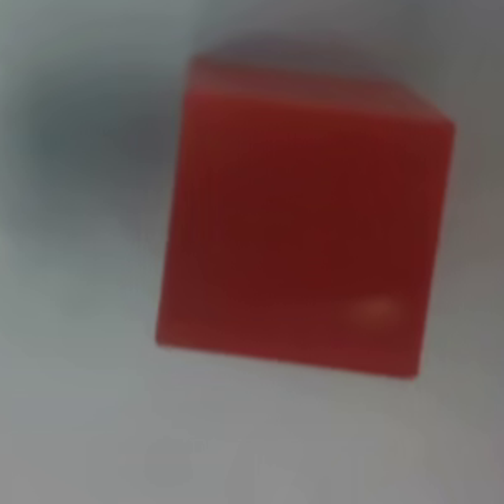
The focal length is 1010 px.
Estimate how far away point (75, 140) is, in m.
0.183
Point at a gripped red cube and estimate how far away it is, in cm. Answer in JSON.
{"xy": [308, 195], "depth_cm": 14.3}
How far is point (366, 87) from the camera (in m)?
0.167
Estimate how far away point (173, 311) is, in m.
0.146
